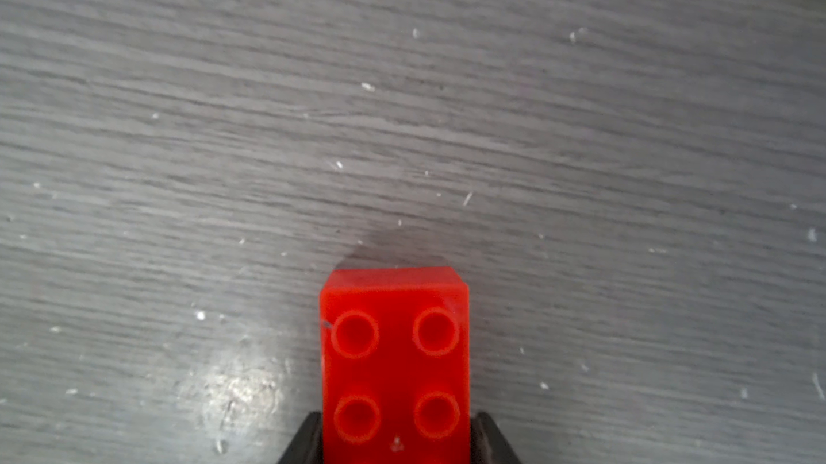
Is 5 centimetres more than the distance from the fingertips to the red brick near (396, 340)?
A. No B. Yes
B. Yes
